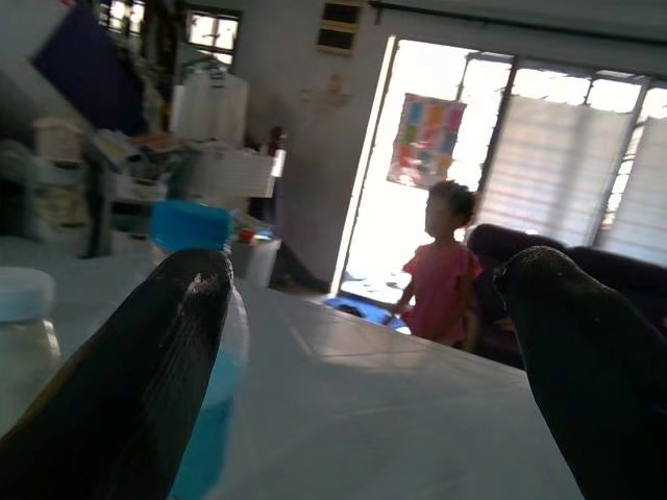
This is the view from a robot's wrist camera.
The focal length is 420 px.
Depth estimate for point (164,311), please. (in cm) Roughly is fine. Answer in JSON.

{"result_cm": 7}

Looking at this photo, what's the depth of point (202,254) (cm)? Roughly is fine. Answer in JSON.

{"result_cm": 9}

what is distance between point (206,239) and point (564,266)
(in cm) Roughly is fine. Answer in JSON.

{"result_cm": 13}

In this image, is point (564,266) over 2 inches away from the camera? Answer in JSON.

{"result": true}

